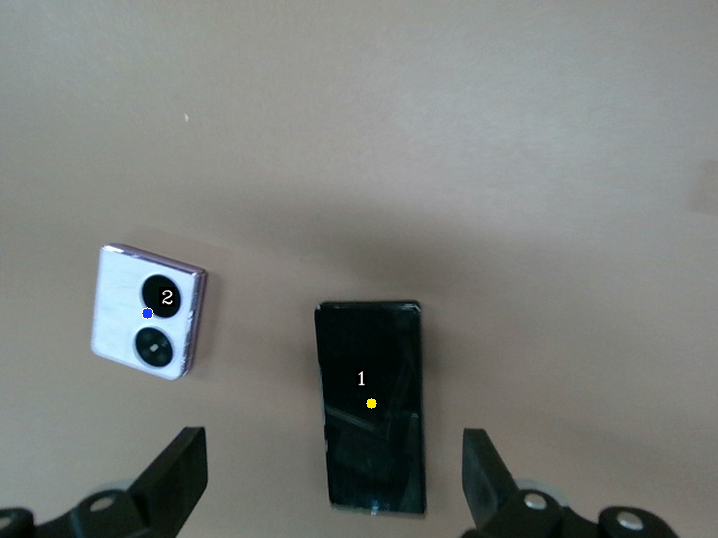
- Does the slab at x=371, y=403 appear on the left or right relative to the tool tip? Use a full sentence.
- The slab at x=371, y=403 lies to the gripper's right.
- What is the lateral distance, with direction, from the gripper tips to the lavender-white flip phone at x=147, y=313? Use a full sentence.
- The left-right offset of the lavender-white flip phone at x=147, y=313 with respect to the end effector is 143mm left.
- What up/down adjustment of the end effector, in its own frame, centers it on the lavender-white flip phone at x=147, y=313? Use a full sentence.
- In the gripper's frame, the lavender-white flip phone at x=147, y=313 sits relative to its pointing line, up or down, at 22mm up.
